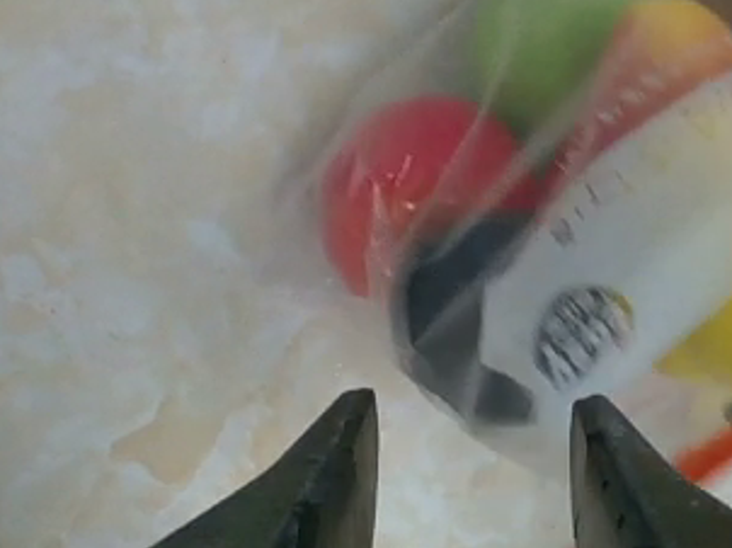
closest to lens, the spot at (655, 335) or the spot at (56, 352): The spot at (655, 335).
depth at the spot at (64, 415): 35.1 centimetres.
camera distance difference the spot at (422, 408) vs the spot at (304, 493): 27.4 centimetres.
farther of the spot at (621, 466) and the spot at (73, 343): The spot at (73, 343).
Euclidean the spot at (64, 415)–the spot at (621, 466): 27.9 centimetres.
